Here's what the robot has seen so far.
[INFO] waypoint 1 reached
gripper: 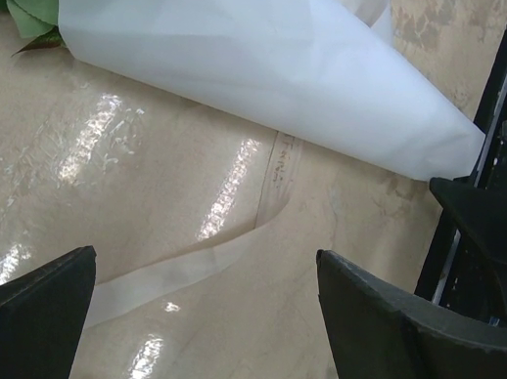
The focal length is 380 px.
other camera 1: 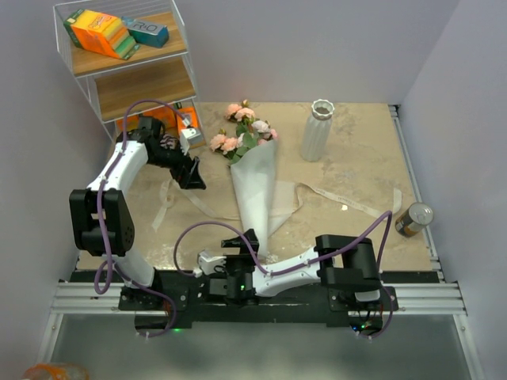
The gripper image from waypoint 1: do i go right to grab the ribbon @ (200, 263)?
no
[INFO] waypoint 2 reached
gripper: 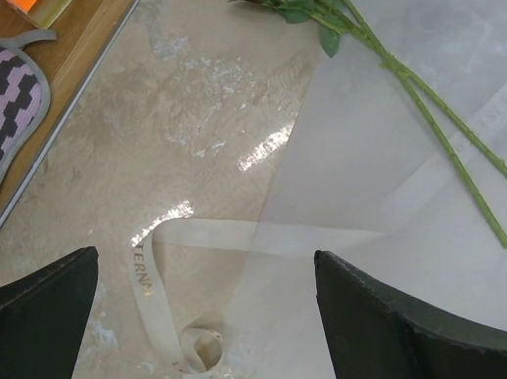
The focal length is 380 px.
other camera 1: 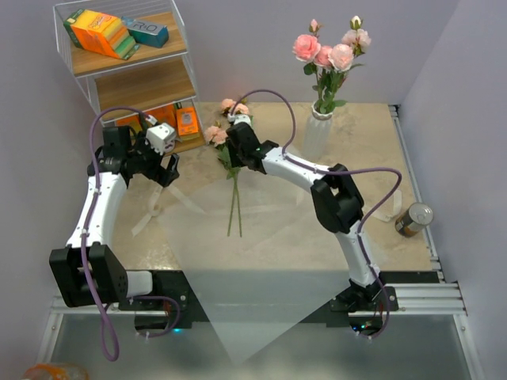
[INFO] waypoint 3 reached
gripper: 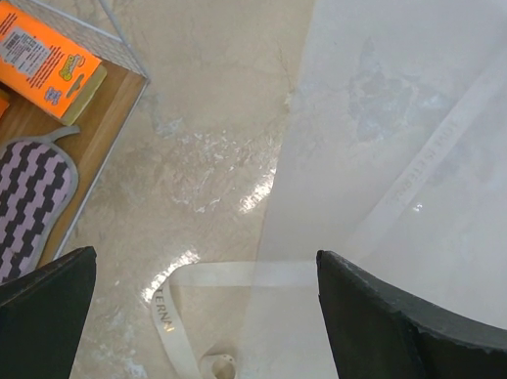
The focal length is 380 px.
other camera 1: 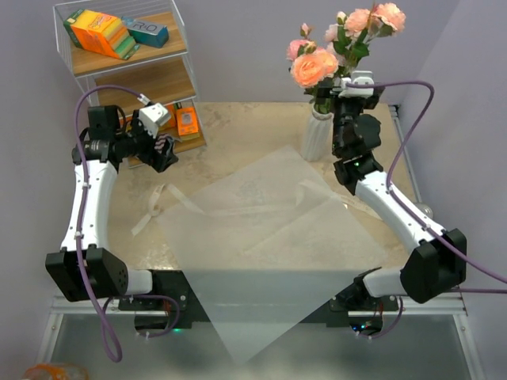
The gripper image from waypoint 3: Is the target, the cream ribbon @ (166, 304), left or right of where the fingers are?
left
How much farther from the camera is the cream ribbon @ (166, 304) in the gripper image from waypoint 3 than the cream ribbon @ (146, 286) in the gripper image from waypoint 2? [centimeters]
6 centimeters
